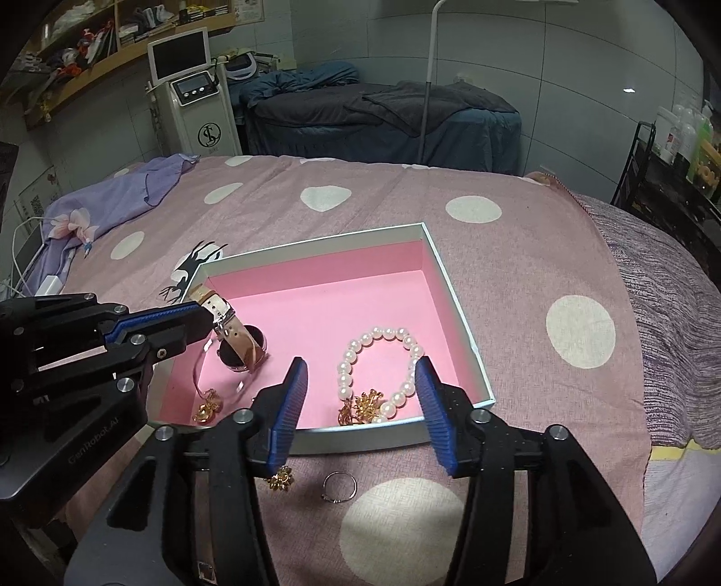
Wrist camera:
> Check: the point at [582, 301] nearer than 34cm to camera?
Yep.
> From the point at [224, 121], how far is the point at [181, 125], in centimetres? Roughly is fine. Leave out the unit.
25
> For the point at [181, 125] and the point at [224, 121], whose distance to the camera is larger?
point at [224, 121]
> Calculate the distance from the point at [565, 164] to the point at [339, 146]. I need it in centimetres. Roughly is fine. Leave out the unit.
97
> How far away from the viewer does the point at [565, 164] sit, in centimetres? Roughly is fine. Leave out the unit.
86
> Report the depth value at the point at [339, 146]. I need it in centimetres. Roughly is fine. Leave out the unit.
95
